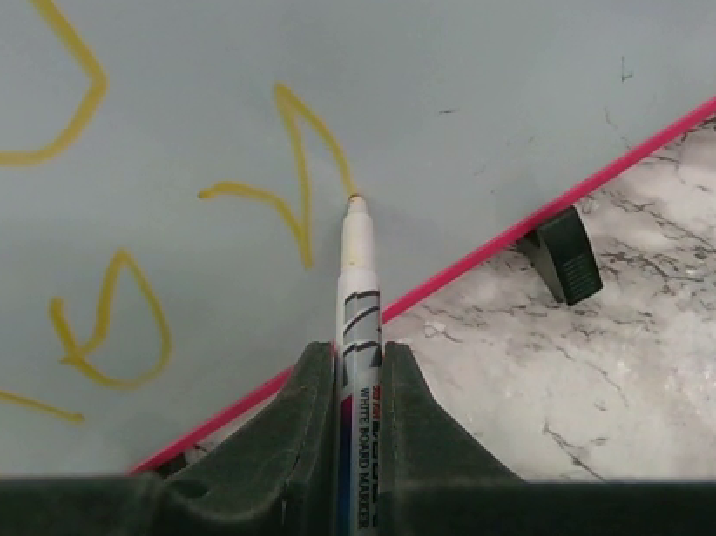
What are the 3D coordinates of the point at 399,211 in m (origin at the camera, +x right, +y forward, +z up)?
(0.012, 0.191, 0.016)

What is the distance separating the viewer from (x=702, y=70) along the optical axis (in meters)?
0.197

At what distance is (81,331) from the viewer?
0.180 m

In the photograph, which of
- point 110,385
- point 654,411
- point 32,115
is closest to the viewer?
point 32,115

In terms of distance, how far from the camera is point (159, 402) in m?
0.208

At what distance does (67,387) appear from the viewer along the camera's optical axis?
19.1cm

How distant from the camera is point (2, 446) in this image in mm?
196

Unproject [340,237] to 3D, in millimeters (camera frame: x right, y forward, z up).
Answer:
(-5, 190, 8)

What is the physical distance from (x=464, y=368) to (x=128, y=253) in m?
0.118

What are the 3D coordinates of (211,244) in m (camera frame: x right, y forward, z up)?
(-0.037, 0.176, 0.006)

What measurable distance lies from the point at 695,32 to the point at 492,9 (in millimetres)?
69

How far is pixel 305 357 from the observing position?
133mm

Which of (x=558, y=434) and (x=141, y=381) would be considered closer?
(x=141, y=381)

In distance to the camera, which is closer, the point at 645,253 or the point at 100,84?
the point at 100,84

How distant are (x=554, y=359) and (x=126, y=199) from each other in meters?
0.145

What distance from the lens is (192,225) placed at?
17.0cm

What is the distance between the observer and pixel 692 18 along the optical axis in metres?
0.182

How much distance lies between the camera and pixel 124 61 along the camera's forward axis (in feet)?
0.451

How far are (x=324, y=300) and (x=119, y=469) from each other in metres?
0.089

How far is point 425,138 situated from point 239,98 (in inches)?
1.99

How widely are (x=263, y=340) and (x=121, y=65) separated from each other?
0.309ft

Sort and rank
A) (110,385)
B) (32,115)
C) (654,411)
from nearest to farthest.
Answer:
(32,115), (110,385), (654,411)

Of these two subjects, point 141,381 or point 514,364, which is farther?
point 514,364
